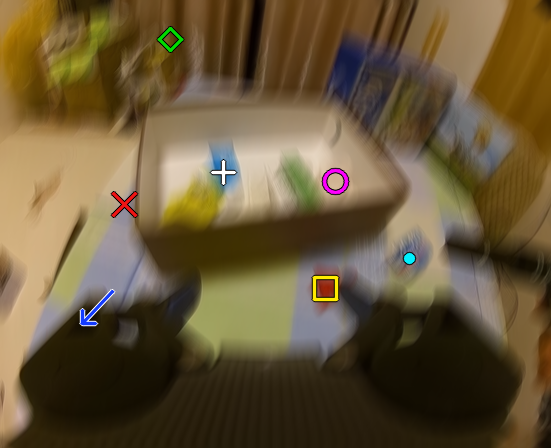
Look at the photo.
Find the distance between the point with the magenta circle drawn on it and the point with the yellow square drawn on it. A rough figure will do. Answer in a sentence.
The distance is about 18cm.
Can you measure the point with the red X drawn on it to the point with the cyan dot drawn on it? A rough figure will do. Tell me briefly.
Somewhere around 47cm.
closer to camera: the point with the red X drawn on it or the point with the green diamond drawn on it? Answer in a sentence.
The point with the red X drawn on it is nearer.
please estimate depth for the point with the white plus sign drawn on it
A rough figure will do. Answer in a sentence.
The camera is 43cm from the point with the white plus sign drawn on it.
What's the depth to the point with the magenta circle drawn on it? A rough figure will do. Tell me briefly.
About 41cm.
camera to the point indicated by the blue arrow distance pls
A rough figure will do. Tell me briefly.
Roughly 7cm from the viewpoint.
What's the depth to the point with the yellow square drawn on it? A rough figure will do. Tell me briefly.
Somewhere near 33cm.
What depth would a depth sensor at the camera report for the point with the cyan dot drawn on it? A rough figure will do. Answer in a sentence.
I'd say 36cm.
